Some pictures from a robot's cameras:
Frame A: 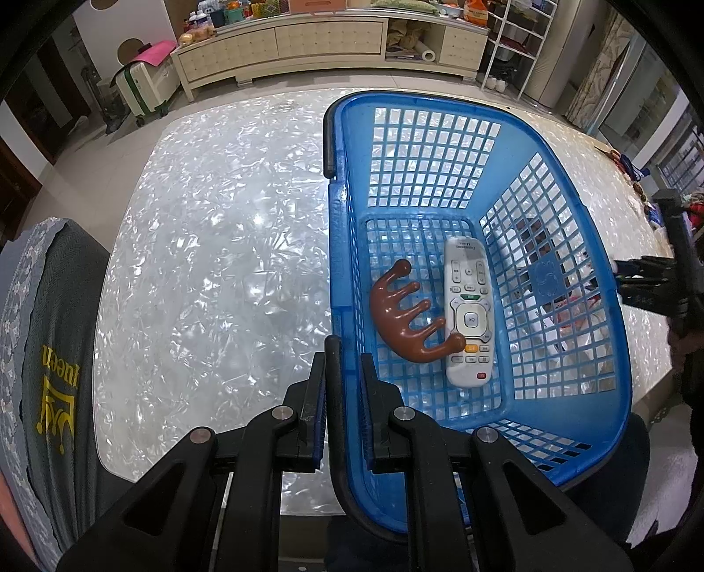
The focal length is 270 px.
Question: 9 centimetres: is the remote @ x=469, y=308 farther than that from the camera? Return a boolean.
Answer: true

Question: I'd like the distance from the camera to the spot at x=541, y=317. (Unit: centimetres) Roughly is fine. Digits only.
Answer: 19

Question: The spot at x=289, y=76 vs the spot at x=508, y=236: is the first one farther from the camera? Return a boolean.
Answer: true

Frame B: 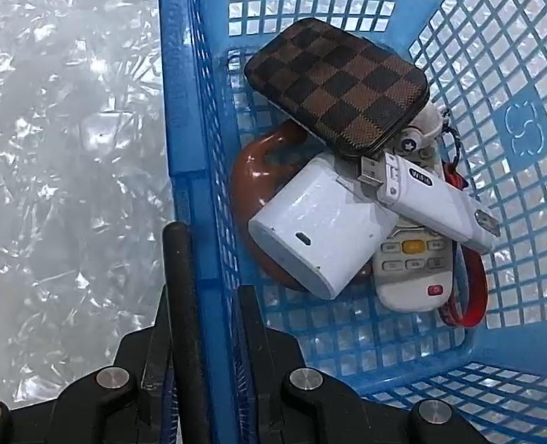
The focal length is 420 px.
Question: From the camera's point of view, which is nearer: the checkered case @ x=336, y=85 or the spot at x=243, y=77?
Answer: checkered case @ x=336, y=85

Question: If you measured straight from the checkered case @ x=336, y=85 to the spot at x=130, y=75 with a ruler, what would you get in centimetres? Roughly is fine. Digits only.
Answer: 14

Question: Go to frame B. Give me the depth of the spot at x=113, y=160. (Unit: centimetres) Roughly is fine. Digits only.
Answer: 24

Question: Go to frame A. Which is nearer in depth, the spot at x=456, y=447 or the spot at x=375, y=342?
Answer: spot at x=456, y=447

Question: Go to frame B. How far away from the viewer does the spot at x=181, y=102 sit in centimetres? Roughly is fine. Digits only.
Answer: 10

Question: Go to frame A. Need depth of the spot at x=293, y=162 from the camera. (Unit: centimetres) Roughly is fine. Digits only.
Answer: 32

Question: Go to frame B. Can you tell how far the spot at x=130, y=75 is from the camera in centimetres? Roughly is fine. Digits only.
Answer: 26

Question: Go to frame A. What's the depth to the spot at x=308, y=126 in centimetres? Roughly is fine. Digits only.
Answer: 35

